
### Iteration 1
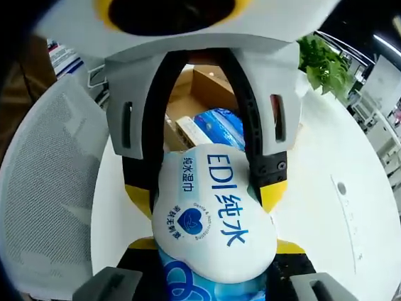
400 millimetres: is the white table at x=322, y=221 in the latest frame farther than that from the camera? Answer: Nope.

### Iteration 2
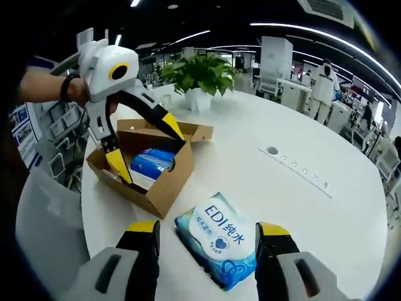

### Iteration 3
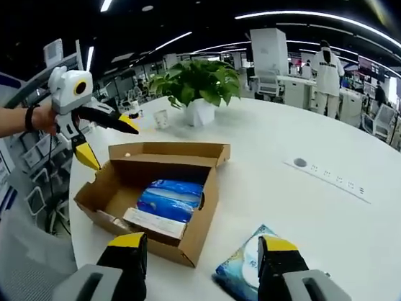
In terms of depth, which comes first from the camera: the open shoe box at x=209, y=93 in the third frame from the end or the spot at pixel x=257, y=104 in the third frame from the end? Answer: The spot at pixel x=257, y=104 in the third frame from the end.

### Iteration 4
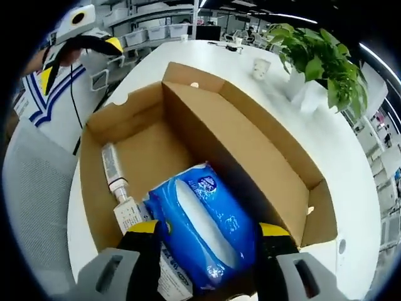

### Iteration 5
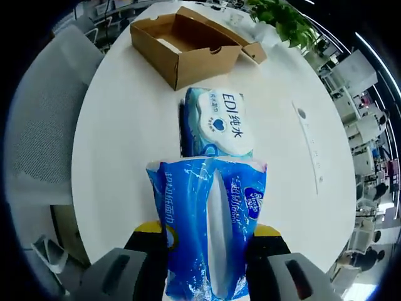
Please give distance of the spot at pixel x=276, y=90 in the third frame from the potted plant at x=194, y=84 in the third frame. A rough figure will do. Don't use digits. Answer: Two thousand eight hundred twenty-nine millimetres.
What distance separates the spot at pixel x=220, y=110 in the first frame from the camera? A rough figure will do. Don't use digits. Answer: Three hundred two millimetres.
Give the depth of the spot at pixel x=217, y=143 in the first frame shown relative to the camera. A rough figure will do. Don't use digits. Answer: Two hundred forty-nine millimetres.
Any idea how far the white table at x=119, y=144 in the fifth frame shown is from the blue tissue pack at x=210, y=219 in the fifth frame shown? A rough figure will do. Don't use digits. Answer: One hundred ninety-five millimetres.
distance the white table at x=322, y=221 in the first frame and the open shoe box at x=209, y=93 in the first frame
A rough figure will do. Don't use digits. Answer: Four hundred four millimetres.
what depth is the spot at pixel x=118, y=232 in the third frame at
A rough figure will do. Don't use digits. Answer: Two hundred thirteen millimetres.
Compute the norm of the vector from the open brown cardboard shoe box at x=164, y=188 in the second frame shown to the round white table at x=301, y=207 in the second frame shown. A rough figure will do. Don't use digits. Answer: Three hundred two millimetres.
